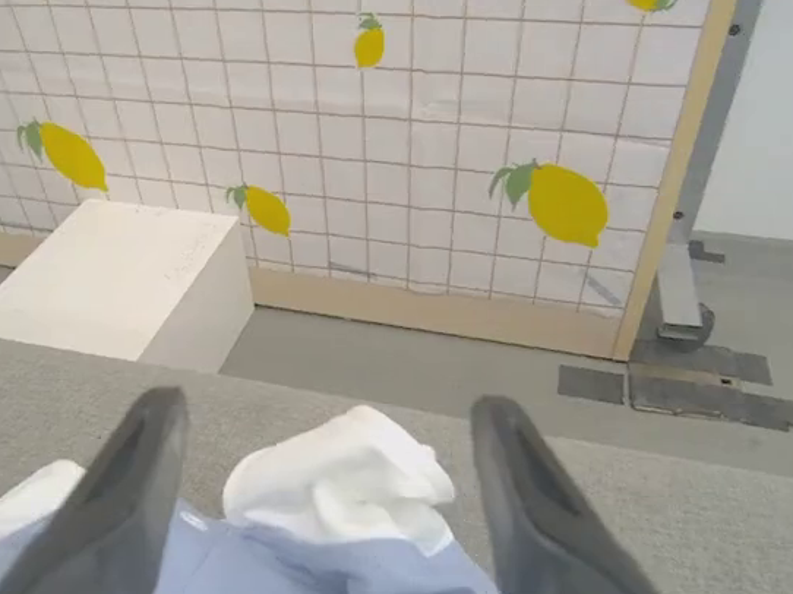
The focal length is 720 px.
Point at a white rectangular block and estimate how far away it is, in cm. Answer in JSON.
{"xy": [111, 281], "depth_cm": 80.8}
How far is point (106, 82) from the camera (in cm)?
81.1
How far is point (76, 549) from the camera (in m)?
0.079
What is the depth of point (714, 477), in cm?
31.2
